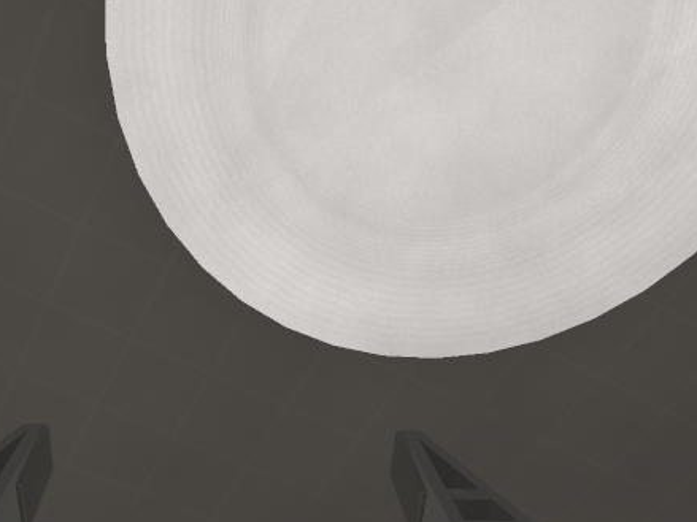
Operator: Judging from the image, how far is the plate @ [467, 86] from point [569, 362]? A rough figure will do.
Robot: Best guess: 9 cm.
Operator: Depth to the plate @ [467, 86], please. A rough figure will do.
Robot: Somewhere near 15 cm.
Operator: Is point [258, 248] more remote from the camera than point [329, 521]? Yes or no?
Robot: No.
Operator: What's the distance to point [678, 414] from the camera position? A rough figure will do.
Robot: Depth: 21 cm.
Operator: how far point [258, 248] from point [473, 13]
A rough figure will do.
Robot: Just about 7 cm.
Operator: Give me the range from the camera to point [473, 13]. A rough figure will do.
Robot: 14 cm, roughly.
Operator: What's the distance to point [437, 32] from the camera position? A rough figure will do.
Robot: Roughly 14 cm from the viewpoint.
